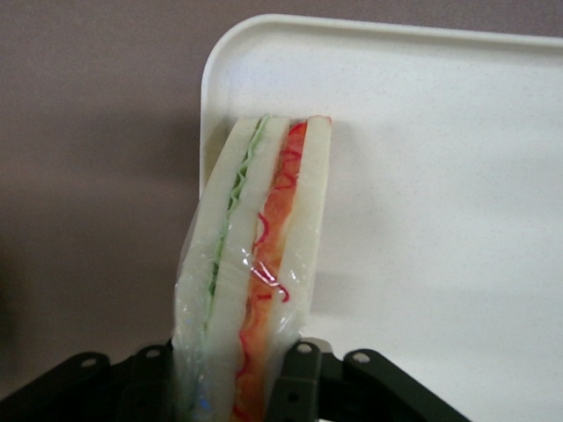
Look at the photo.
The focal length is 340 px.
In this image, the depth of the surface at (294, 66) is roughly 0.167 m.
In this image, the depth of the sandwich at (255, 264) is roughly 0.119 m.
In this image, the depth of the surface at (393, 207) is roughly 0.183 m.
In this image, the depth of the surface at (71, 148) is roughly 0.198 m.
